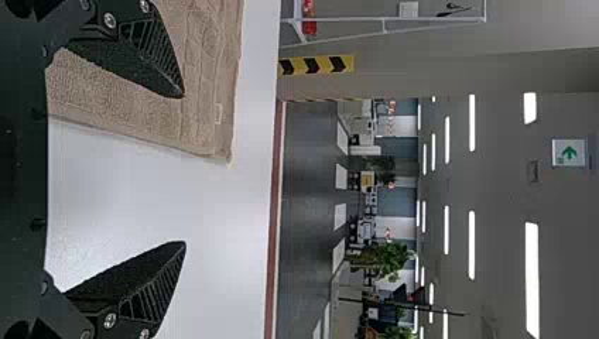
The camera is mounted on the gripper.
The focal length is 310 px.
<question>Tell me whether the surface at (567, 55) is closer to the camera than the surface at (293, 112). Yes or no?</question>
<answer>yes</answer>
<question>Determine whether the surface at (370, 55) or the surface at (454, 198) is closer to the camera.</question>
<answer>The surface at (370, 55) is closer.</answer>
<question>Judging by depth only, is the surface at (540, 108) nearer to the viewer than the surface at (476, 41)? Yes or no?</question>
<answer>no</answer>
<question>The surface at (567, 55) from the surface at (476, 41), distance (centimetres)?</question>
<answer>The distance is about 53 centimeters.</answer>
